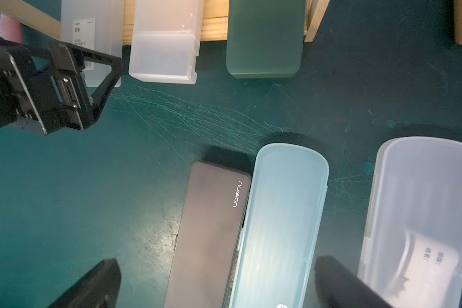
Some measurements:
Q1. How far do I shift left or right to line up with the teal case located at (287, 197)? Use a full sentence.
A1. Compared with the fingertips, the teal case located at (287, 197) sits off to the side by 7.8 centimeters right.

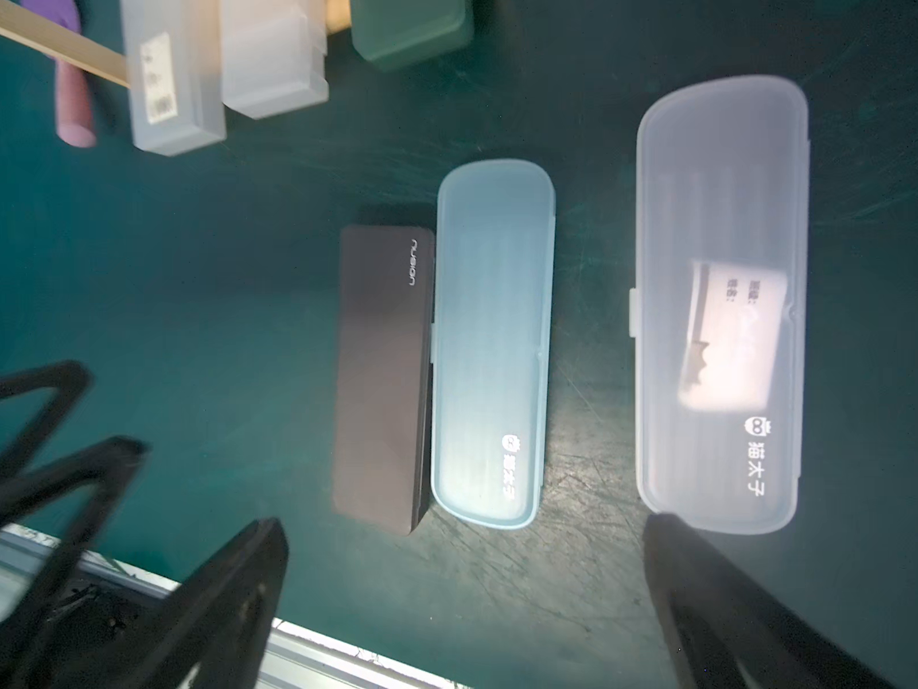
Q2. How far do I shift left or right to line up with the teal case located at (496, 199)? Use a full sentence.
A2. Compared with the fingertips, the teal case located at (496, 199) sits off to the side by 2.3 centimeters right.

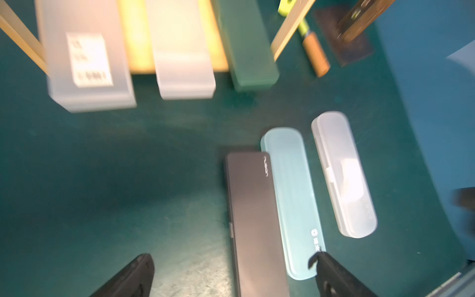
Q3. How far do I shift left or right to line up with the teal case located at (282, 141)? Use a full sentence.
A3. Compared with the fingertips, the teal case located at (282, 141) sits off to the side by 7.8 centimeters right.

